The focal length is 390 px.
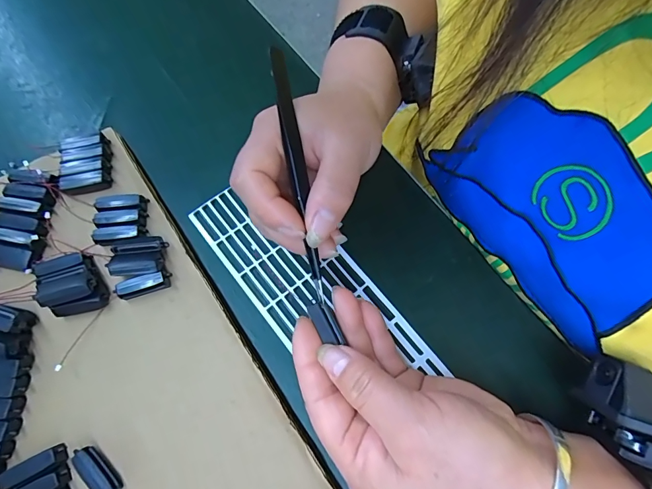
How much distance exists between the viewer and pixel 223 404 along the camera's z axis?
20.8 centimetres

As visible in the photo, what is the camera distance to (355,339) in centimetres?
20.8

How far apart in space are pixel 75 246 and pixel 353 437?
19.7 cm

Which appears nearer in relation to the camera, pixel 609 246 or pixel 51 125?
pixel 609 246

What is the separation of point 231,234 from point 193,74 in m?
0.156

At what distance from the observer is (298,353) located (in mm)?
199

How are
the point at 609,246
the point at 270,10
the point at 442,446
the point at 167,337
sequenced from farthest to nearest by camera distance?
1. the point at 270,10
2. the point at 167,337
3. the point at 609,246
4. the point at 442,446

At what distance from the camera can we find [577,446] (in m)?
0.185

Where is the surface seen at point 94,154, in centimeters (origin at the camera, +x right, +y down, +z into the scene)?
(-14.9, -5.8, 25.3)

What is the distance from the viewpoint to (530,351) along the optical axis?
24.0 cm

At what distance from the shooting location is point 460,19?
0.672 ft

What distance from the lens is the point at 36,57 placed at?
0.314 meters

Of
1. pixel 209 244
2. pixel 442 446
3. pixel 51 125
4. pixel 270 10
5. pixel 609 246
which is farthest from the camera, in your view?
pixel 270 10

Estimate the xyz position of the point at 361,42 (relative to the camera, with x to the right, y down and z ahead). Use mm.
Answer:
(23, -135, 262)

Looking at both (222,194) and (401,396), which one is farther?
(222,194)

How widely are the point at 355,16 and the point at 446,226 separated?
0.530ft

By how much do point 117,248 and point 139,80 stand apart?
0.526ft

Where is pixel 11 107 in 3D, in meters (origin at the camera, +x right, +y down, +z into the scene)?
(-0.237, -0.103, 0.296)

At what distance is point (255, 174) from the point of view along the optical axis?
18.9 cm

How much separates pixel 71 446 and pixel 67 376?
35mm

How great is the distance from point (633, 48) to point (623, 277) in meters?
0.101

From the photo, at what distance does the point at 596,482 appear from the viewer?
16.7 centimetres
